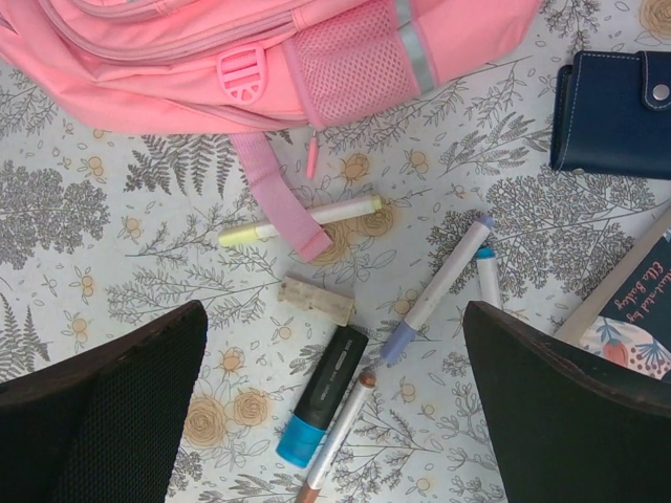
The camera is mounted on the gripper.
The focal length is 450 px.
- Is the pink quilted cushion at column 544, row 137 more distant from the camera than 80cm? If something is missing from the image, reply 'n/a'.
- n/a
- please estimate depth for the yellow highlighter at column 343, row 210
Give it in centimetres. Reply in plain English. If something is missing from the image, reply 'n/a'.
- About 32.2cm.
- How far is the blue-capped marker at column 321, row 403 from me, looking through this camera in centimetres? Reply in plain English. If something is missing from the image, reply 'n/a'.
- The camera is 32.1cm from the blue-capped marker at column 321, row 403.
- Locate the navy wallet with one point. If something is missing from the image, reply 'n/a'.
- column 650, row 114
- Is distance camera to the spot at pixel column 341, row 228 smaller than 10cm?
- no
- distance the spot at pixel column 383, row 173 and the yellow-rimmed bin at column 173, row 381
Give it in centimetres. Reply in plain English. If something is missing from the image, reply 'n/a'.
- n/a
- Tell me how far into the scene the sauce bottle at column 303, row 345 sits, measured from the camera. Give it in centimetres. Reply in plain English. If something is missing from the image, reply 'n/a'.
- n/a
